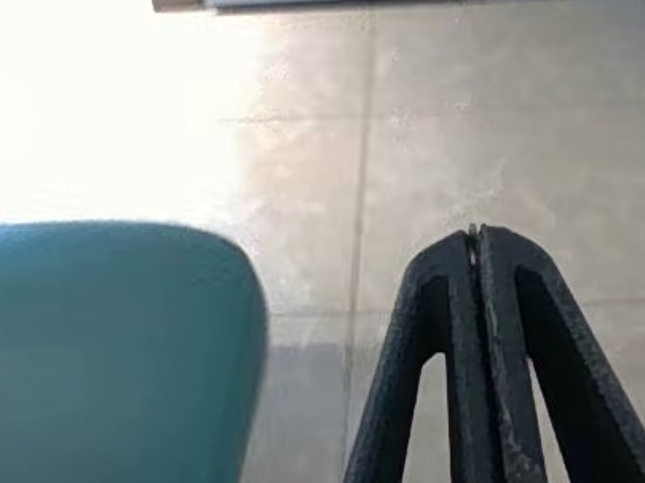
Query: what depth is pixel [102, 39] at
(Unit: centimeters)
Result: 232.5 cm
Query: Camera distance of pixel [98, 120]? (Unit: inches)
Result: 79.4 in
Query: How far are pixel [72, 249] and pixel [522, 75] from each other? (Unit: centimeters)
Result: 158.4 cm
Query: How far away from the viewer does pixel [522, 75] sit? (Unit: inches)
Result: 79.3 in
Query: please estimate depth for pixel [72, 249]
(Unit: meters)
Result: 0.555 m
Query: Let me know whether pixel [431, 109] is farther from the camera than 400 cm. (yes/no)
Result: no
